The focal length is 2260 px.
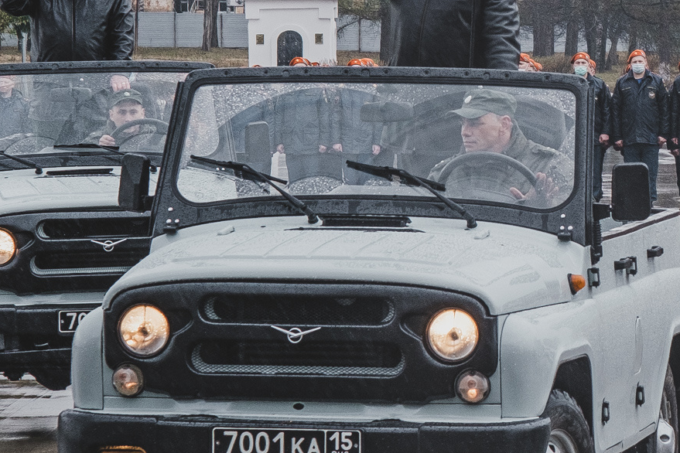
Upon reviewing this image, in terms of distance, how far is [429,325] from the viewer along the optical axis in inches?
288

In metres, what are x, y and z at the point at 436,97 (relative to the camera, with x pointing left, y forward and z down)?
(-0.36, 8.35, -0.48)

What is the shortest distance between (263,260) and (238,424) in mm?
555

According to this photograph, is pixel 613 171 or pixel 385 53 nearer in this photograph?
pixel 613 171

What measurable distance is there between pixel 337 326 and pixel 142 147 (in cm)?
528

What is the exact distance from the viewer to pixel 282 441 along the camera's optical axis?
7.36 meters

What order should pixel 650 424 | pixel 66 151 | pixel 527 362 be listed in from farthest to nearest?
pixel 66 151
pixel 650 424
pixel 527 362

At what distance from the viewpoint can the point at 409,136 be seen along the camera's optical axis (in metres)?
8.28

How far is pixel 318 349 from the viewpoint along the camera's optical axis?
7.46 meters

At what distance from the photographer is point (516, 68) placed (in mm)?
9412

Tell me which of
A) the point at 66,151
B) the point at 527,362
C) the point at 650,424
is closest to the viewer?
the point at 527,362

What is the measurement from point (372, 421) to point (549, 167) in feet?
4.58

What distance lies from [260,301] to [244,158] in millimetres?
1040

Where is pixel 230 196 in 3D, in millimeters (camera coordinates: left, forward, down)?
(405, 8339, -110)

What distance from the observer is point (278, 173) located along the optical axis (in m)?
8.31

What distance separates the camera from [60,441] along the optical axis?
25.3ft

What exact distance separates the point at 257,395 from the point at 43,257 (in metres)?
4.28

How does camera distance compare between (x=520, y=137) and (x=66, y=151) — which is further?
(x=66, y=151)

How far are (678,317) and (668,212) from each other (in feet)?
1.60

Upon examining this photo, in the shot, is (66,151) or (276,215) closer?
(276,215)

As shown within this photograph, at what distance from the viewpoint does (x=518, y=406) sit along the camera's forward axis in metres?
7.37

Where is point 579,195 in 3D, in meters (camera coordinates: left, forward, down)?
(-0.87, 8.15, -0.11)

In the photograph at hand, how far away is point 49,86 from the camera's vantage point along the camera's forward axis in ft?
41.0
